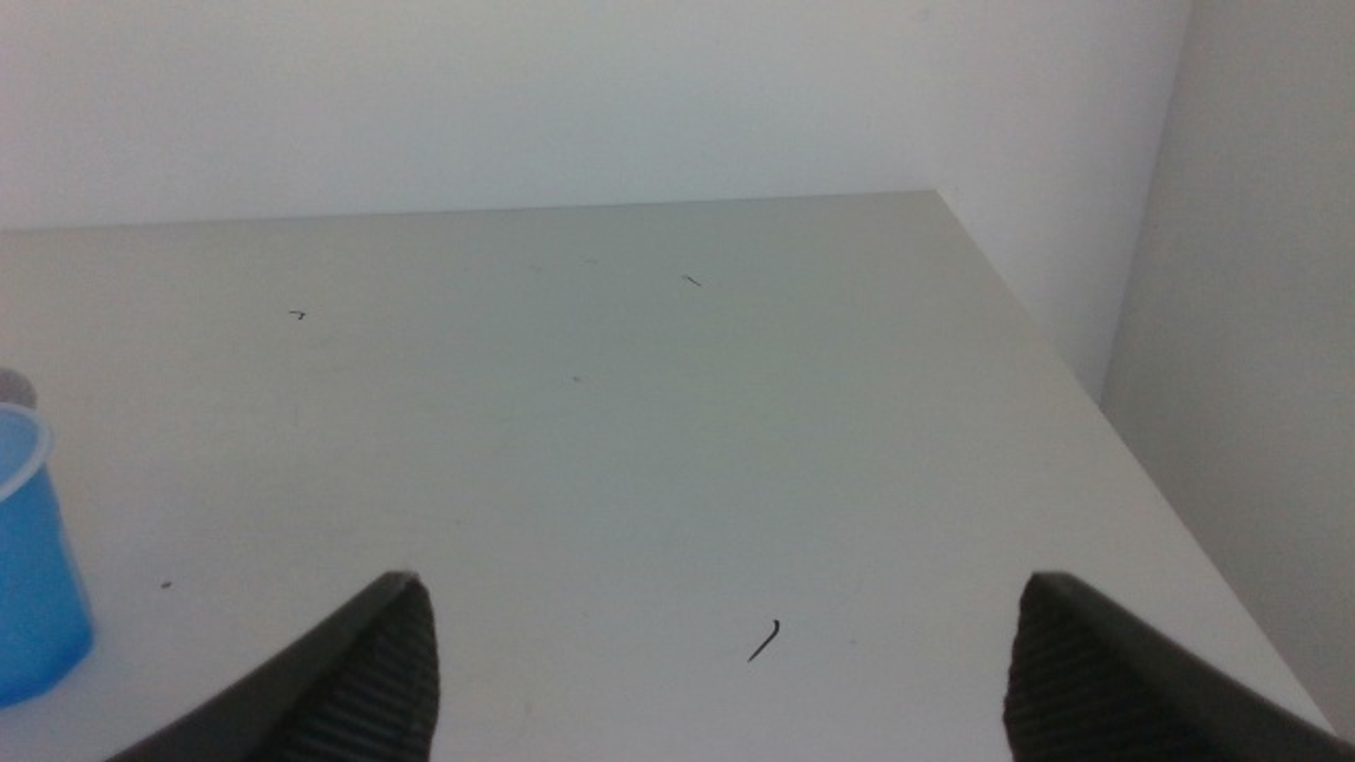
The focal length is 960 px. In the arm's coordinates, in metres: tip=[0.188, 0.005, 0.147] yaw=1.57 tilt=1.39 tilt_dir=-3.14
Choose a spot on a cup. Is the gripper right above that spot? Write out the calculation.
Cup: pixel (32, 555)
Going straight down, the gripper lands: below the picture
Offset right in the picture ≈ -0.203 m
Offset up in the picture ≈ 0.134 m
Picture right, in the arm's axes = (cos(yaw), sin(yaw)) = (cos(1.57), sin(1.57)) = (0.001, 1.000)
Picture up, in the arm's axes = (-sin(yaw), cos(yaw)) = (-1.000, 0.001)
Move = offset right * picture right + offset up * picture up = -0.203 * (0.001, 1.000) + 0.134 * (-1.000, 0.001) = (-0.134, -0.203) m
Goal = tip + move = (0.188, 0.005) + (-0.134, -0.203) = (0.054, -0.198) m
Distance to move = sqrt((-0.134)^2 + (-0.203)^2) = 0.243 m
Lined up (within 0.02 m)? 0.243 >= 0.02, so no
